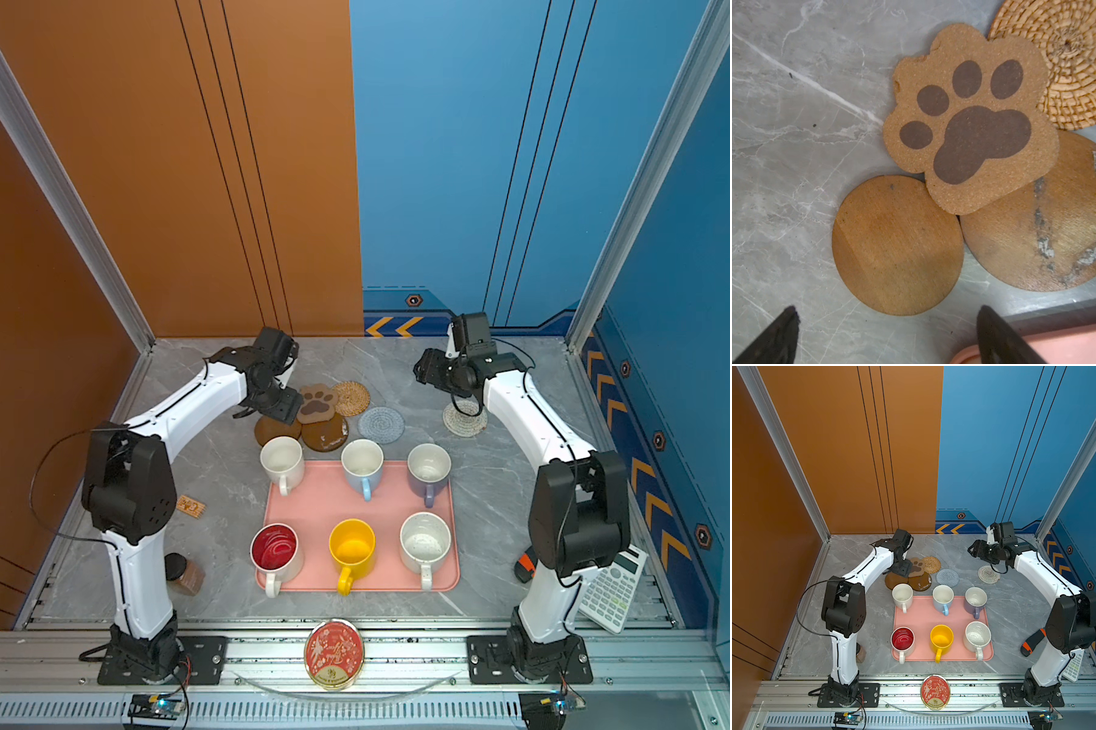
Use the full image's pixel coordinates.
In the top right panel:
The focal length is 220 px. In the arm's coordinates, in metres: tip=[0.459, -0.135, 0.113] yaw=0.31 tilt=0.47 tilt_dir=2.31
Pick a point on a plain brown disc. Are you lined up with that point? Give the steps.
Plain brown disc: pixel (898, 245)
Spot straight below the gripper: (908, 255)
Offset right in the image ≈ -0.008 m
Offset up in the image ≈ 0.008 m
Image right, in the arm's axes = (cos(yaw), sin(yaw)) = (cos(0.31), sin(0.31)) = (0.952, 0.305)
Image up, in the arm's axes = (-sin(yaw), cos(yaw)) = (-0.305, 0.952)
Move = offset right × image right + offset up × image up = -0.008 × (0.952, 0.305) + 0.008 × (-0.305, 0.952) = (-0.010, 0.005) m
Target = tip + move = (0.459, -0.135) + (-0.010, 0.005) = (0.449, -0.130) m
Length of the move = √((-0.010)² + 0.005²) = 0.011 m
Lined up (within 0.02 m)? 0.011 < 0.02, so yes
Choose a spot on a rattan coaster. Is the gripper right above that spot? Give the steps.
Rattan coaster: pixel (1085, 57)
Spot straight below the gripper: (908, 255)
Offset right in the image ≈ 0.123 m
Offset up in the image ≈ 0.134 m
Image right, in the arm's axes = (cos(yaw), sin(yaw)) = (cos(0.31), sin(0.31)) = (0.952, 0.305)
Image up, in the arm's axes = (-sin(yaw), cos(yaw)) = (-0.305, 0.952)
Move = offset right × image right + offset up × image up = 0.123 × (0.952, 0.305) + 0.134 × (-0.305, 0.952) = (0.076, 0.165) m
Target = tip + move = (0.459, -0.135) + (0.076, 0.165) = (0.535, 0.030) m
Length of the move = √(0.076² + 0.165²) = 0.182 m
Lined up (within 0.02 m)? 0.182 ≥ 0.02, so no
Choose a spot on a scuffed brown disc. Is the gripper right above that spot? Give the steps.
Scuffed brown disc: pixel (1059, 232)
Spot straight below the gripper: (908, 255)
Offset right in the image ≈ 0.108 m
Offset up in the image ≈ 0.022 m
Image right, in the arm's axes = (cos(yaw), sin(yaw)) = (cos(0.31), sin(0.31)) = (0.952, 0.305)
Image up, in the arm's axes = (-sin(yaw), cos(yaw)) = (-0.305, 0.952)
Move = offset right × image right + offset up × image up = 0.108 × (0.952, 0.305) + 0.022 × (-0.305, 0.952) = (0.096, 0.054) m
Target = tip + move = (0.459, -0.135) + (0.096, 0.054) = (0.555, -0.081) m
Length of the move = √(0.096² + 0.054²) = 0.110 m
Lined up (within 0.02 m)? 0.110 ≥ 0.02, so no
